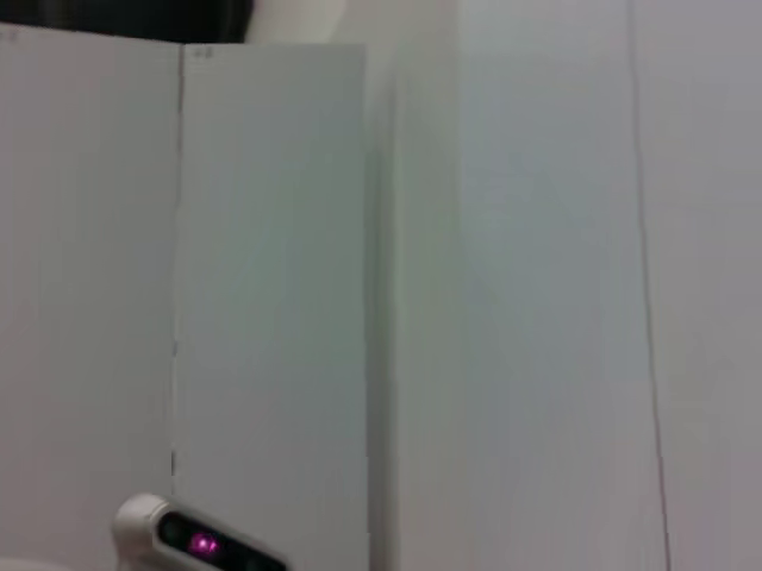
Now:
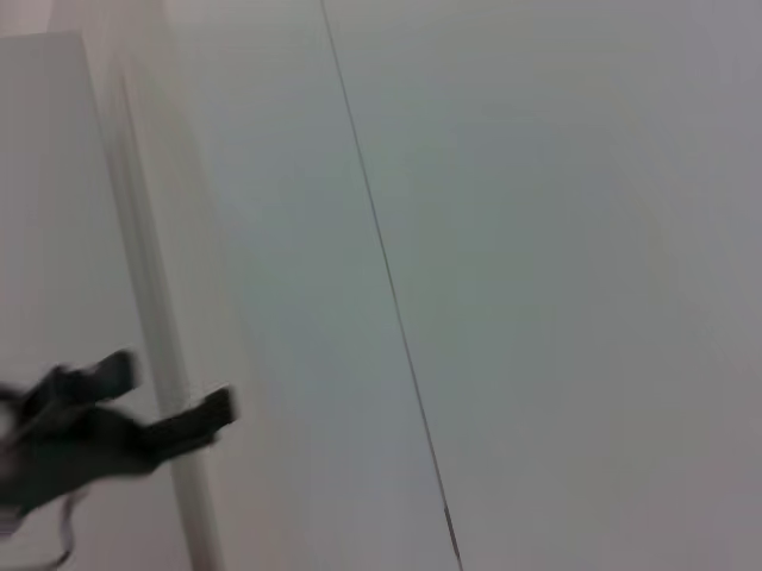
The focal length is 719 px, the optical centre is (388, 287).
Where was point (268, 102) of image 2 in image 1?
[547, 132]
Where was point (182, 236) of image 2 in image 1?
[426, 247]
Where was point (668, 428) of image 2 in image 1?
out of view
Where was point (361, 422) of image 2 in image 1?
[587, 474]
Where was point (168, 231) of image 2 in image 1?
[412, 240]
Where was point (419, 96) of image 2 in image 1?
[734, 149]
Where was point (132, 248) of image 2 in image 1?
[373, 249]
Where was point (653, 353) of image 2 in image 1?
out of view
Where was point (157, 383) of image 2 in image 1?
[371, 380]
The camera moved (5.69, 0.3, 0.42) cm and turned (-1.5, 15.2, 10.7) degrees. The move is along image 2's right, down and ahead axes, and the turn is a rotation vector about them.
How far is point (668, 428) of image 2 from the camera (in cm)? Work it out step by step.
In image 1: out of view, so can't triangulate
Depth by eye: about 43.2 cm
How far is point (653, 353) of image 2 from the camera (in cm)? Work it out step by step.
In image 1: out of view, so can't triangulate
Depth by eye: about 43.3 cm
